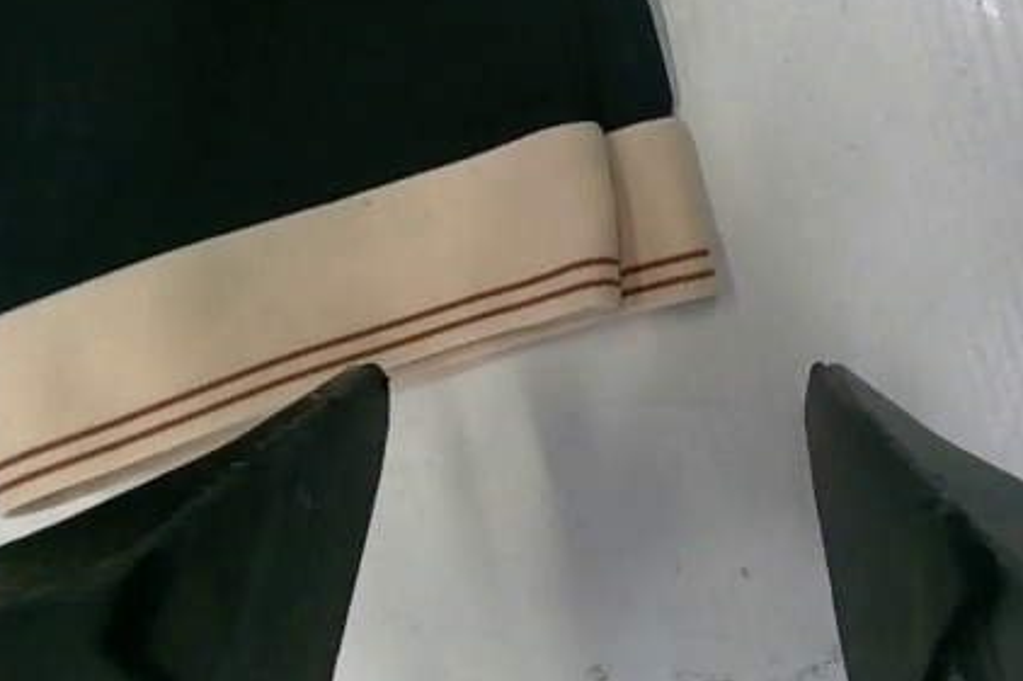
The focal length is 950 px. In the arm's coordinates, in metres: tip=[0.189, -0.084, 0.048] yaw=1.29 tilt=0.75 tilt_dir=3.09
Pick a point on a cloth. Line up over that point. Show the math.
Cloth: at (258, 13)
Spot straight below the gripper: (653, 325)
Offset right in the picture ≈ -0.082 m
Offset up in the picture ≈ 0.062 m
Picture right, in the arm's axes = (cos(yaw), sin(yaw)) = (cos(1.29), sin(1.29)) = (0.277, 0.961)
Picture up, in the arm's axes = (-sin(yaw), cos(yaw)) = (-0.961, 0.277)
Move = offset right × picture right + offset up × picture up = -0.082 × (0.277, 0.961) + 0.062 × (-0.961, 0.277) = (-0.082, -0.062) m
Target = tip + move = (0.189, -0.084) + (-0.082, -0.062) = (0.107, -0.146) m
Distance to move = √((-0.082)² + (-0.062)²) = 0.103 m
Lined up before the move (within 0.02 m)? 0.103 ≥ 0.02, so no
